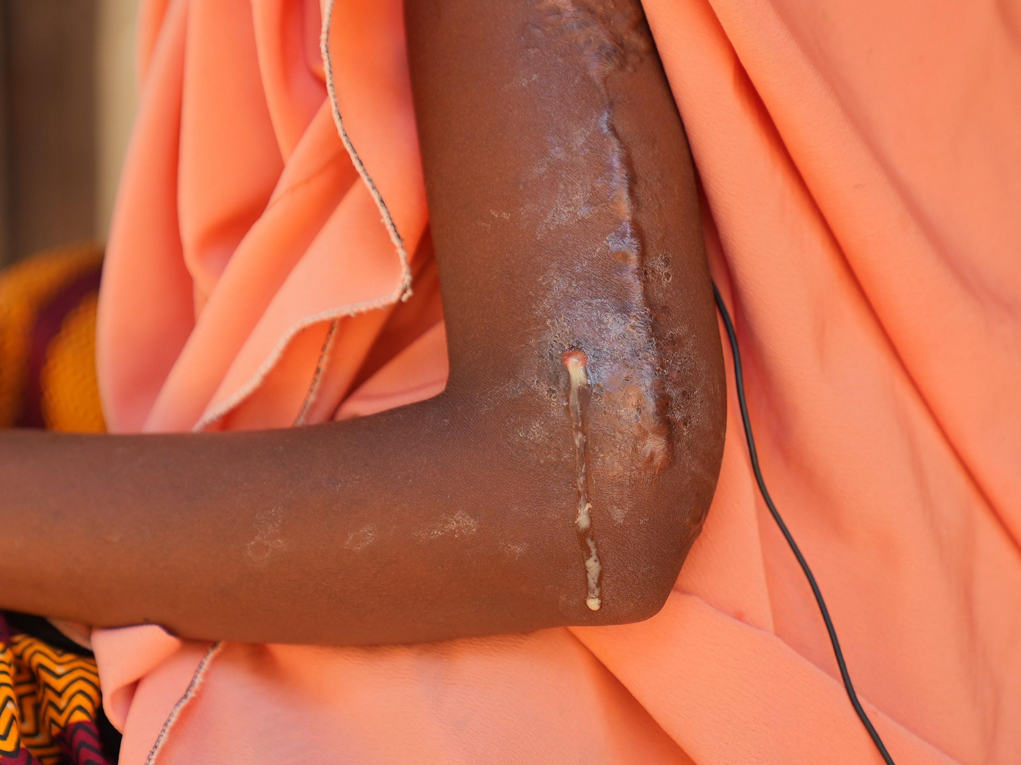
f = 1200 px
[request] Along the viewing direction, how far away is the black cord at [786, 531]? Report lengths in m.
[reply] It's 0.400m away.
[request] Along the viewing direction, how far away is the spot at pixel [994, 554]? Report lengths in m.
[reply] It's 0.427m away.
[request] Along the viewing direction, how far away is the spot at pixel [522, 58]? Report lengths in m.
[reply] It's 0.362m away.
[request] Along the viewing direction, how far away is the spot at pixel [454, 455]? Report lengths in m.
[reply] It's 0.358m away.
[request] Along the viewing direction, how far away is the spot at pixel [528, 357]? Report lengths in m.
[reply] It's 0.354m away.
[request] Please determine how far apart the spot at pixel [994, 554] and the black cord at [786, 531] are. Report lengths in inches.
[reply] Straight line: 3.3in.
